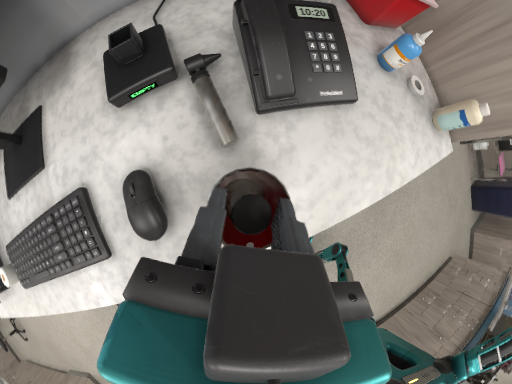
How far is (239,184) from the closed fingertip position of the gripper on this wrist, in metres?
0.079

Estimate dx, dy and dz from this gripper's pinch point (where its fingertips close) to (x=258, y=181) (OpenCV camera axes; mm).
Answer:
(7, -24, 55)

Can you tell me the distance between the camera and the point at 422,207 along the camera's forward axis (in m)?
1.397

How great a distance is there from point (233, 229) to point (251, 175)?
0.058 m

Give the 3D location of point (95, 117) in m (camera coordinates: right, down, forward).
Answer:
(-0.291, -0.135, 0.260)

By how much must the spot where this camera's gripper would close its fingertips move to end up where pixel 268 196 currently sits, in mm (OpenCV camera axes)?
(18, -8, 58)

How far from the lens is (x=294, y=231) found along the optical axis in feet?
0.383

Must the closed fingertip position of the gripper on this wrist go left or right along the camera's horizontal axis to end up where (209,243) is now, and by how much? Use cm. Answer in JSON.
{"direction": "left", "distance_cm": 1.9}

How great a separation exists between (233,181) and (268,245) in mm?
101

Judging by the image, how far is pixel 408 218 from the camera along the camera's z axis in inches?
54.15

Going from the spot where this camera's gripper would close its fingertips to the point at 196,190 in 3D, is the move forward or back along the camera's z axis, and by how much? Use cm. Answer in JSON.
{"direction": "forward", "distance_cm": 13.4}

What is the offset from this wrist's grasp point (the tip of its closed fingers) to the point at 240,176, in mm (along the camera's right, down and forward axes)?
(-11, -28, 39)

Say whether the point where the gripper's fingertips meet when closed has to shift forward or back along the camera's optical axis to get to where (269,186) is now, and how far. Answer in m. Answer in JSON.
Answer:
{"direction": "forward", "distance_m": 0.032}

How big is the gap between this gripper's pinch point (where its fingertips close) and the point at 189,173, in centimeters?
16.8

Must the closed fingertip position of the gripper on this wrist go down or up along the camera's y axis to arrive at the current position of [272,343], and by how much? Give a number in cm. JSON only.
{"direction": "down", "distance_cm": 1.7}

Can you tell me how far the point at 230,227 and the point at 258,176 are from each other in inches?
2.41

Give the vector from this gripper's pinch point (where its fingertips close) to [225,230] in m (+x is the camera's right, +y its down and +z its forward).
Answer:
(-0.024, 0.023, 0.022)

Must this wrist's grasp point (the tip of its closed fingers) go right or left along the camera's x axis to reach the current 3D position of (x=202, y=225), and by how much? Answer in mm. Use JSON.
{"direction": "left", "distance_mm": 25}

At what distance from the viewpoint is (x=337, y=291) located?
0.229 ft

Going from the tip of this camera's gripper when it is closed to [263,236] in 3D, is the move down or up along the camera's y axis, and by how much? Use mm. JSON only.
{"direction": "down", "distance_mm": 27}
